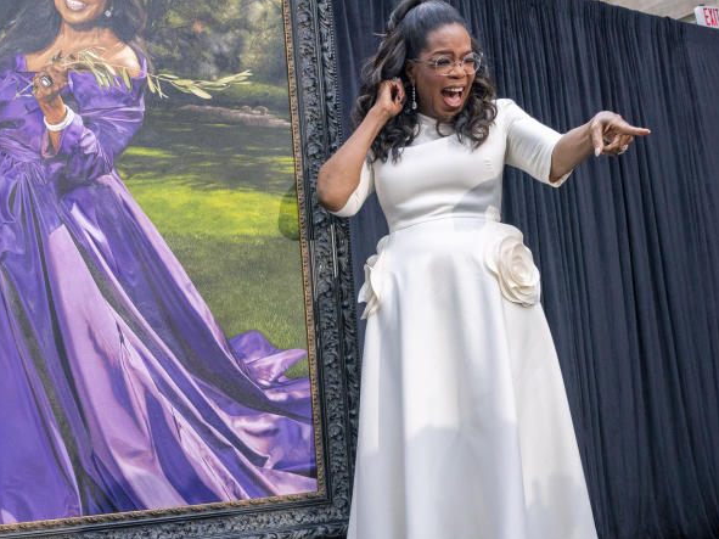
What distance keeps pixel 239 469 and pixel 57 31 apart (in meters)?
1.41

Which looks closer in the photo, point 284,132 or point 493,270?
point 493,270

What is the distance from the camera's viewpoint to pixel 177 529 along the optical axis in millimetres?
2591

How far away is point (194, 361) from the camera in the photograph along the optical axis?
8.89 ft

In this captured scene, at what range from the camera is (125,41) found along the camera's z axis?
2772mm

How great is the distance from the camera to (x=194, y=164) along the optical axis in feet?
9.26

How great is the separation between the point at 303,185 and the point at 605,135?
1.04 metres

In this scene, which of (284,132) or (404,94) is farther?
(284,132)

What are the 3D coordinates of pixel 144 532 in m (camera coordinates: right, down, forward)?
(-0.62, 0.75, 2.55)

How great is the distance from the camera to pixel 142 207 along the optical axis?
8.91 ft

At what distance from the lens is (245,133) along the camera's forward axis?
293 cm

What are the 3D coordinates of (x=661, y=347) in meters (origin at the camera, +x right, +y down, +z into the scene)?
(1.67, 0.44, 5.19)

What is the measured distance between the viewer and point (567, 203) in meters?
4.90

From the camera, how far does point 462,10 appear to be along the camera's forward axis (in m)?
4.61

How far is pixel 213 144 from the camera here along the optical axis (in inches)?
113

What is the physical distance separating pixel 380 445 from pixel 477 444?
26cm

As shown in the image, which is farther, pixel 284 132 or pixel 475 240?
pixel 284 132

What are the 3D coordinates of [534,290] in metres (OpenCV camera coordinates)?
(0.46, 0.06, 2.43)

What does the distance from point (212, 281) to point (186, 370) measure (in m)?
0.29

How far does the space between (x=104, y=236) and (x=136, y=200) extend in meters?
0.15

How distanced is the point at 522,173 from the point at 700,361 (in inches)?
65.3
